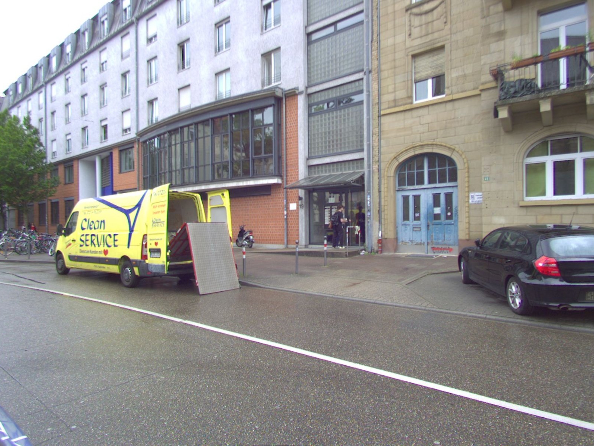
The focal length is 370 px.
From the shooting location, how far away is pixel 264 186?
18.5 m

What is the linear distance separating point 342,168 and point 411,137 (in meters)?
3.34

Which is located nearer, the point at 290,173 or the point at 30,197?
the point at 290,173

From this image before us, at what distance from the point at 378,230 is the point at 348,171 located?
9.49ft

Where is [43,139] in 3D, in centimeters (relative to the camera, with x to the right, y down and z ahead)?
(-2650, -842, 3769)

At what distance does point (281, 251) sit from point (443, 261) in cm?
685

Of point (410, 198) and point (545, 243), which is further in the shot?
point (410, 198)

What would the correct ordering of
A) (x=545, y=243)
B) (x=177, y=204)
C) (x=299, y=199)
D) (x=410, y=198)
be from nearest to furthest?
(x=545, y=243) < (x=177, y=204) < (x=410, y=198) < (x=299, y=199)

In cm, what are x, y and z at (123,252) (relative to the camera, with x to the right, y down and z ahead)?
(-444, 73, 932)

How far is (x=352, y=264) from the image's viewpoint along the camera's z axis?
1201 centimetres

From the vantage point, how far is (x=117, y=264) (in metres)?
9.51

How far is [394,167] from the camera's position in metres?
14.4

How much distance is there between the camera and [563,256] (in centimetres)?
574

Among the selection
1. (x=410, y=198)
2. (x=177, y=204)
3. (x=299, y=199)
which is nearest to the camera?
(x=177, y=204)

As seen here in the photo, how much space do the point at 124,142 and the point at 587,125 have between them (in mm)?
26493

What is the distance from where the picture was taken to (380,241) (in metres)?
14.6

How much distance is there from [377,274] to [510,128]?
6066 mm

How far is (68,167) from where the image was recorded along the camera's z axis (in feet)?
111

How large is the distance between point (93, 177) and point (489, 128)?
3303 cm

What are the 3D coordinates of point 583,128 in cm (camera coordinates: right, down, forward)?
(794, -257, 1061)

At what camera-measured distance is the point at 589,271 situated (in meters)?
5.54

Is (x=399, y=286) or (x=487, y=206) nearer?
(x=399, y=286)

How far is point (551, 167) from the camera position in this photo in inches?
444
